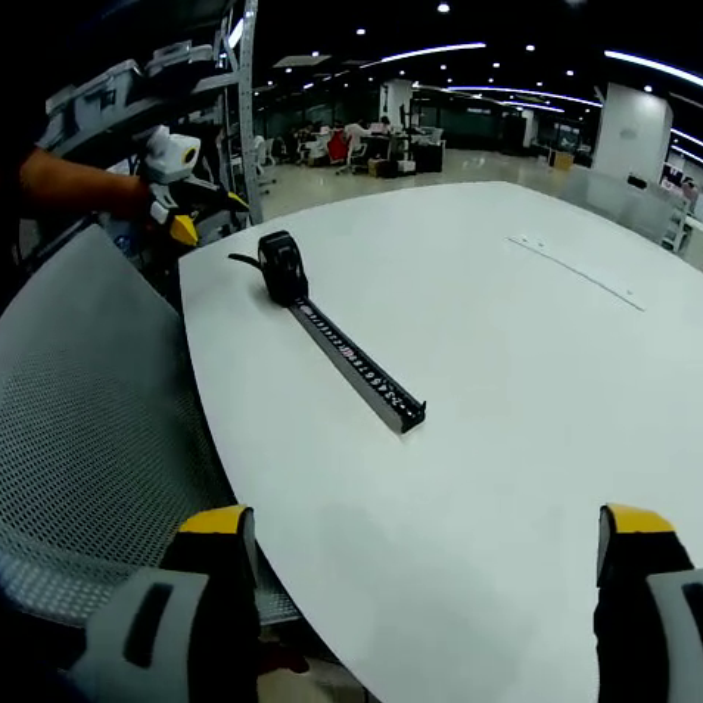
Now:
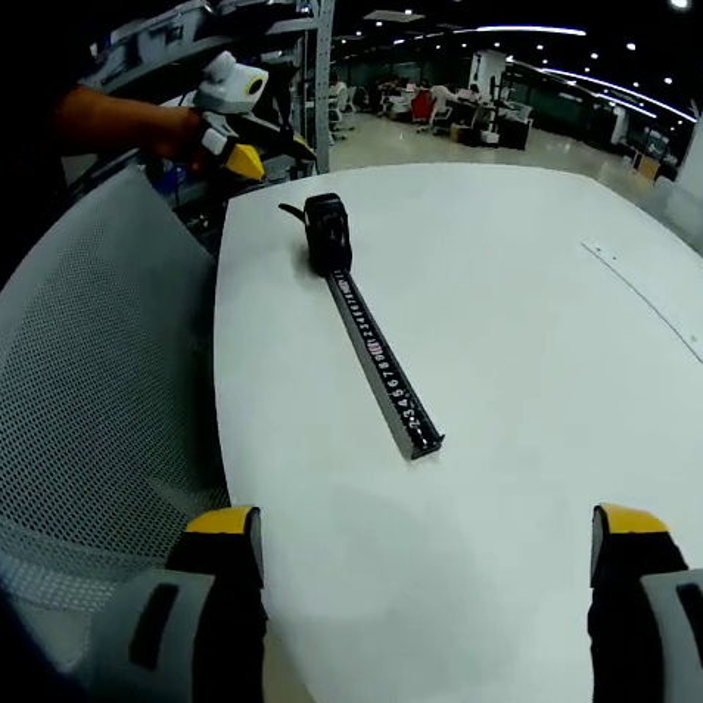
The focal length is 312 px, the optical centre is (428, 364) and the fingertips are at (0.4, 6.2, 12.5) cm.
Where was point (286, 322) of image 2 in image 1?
[258, 347]
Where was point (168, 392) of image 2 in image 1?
[154, 417]
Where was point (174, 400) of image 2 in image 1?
[161, 423]
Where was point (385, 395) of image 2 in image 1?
[365, 385]
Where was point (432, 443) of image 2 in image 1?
[417, 413]
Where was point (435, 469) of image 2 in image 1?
[424, 436]
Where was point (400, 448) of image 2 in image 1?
[387, 424]
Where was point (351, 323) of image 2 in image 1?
[320, 337]
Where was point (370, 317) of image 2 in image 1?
[336, 329]
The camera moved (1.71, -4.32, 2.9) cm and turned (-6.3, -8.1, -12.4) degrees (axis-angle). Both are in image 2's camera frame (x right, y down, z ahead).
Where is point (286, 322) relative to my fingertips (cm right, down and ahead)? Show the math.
Same point in image 1: (258, 347)
Lens distortion: noticeable, but triangulation still works here
Corrected for the turn = (258, 347) rotated by (6.3, 8.1, 12.4) degrees = (319, 284)
Shift in y = 284 - 322 = -38 px
Pixels from centre = 284 - 364 = -80 px
Depth = (focal length * move down - pixels from centre * move ahead) / shift = (312 * (-4.32) - (-80) * 2.9) / (-38) = (-1347.84 - (-232)) / (-38) = -1115.84 / (-38) = 29.4 cm
Right of the camera ≈ -14.5 cm
Down from the camera ≈ -4.3 cm
From the fingertips = (right, down, depth) - fingertips = (-14.5, -4.3, 29.4) - (0.4, 6.2, 12.5) = (-14.9, -10.5, 16.9) cm
Between the fingers? no
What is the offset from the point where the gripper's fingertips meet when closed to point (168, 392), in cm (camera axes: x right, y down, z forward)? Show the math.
Same point in image 1: (154, 417)
Lens distortion: too large to triangulate
Estimated depth ≈ 20.9 cm
Right of the camera ≈ -23.4 cm
Down from the camera ≈ 2.6 cm
From the fingertips = (right, down, depth) - fingertips = (-23.4, 2.6, 20.9) - (0.4, 6.2, 12.5) = (-23.8, -3.6, 8.4) cm
Between the fingers? no
